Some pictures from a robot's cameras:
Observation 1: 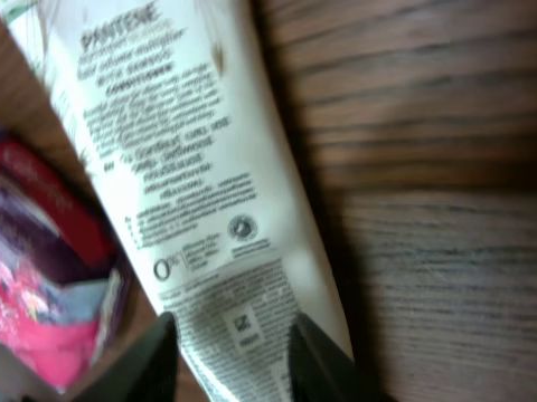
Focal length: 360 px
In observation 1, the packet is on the left.
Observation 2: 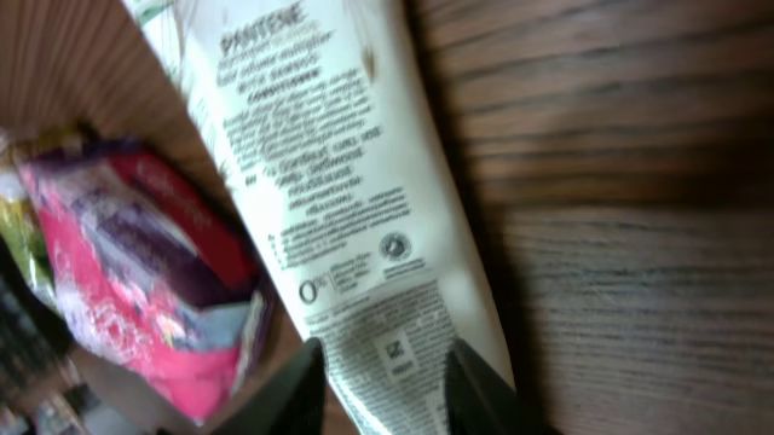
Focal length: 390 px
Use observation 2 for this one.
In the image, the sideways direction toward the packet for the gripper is left.
